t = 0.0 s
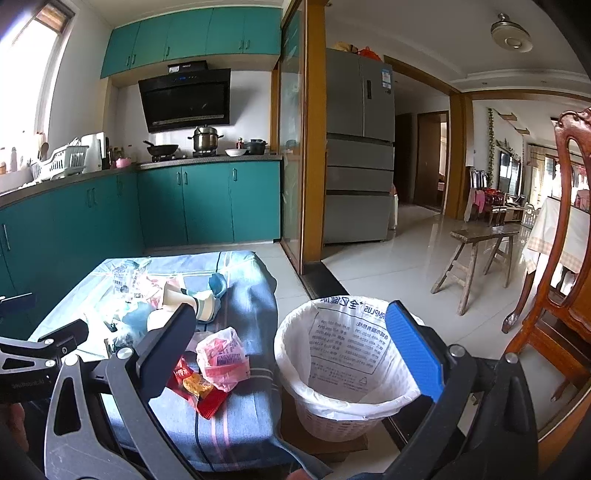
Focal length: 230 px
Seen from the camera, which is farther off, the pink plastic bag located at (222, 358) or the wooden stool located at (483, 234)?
The wooden stool

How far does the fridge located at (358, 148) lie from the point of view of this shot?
1.78 meters

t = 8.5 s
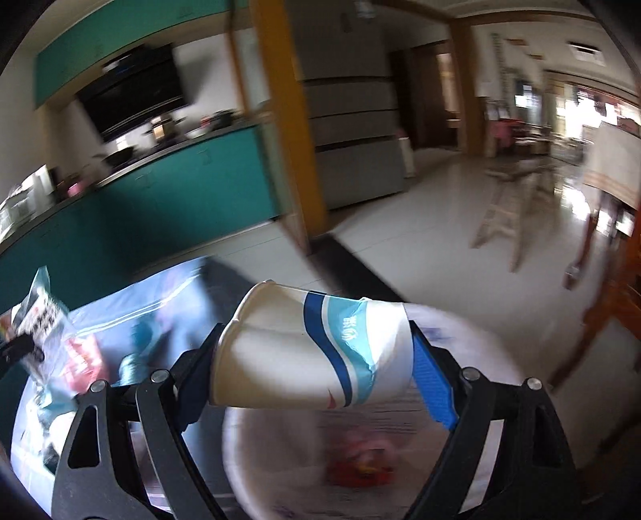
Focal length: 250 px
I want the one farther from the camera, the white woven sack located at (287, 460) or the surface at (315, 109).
The surface at (315, 109)

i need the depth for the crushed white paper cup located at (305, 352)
0.10 meters

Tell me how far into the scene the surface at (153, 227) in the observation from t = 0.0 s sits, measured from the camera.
1.74 meters

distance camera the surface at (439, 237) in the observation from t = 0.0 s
2.35 meters

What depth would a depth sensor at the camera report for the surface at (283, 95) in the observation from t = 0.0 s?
1.74 meters

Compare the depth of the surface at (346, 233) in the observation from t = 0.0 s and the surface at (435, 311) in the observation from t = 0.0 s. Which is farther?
The surface at (346, 233) in the observation from t = 0.0 s

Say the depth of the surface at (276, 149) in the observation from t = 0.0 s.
2.08 meters

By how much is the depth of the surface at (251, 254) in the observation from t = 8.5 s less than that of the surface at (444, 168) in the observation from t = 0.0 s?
2.67 meters

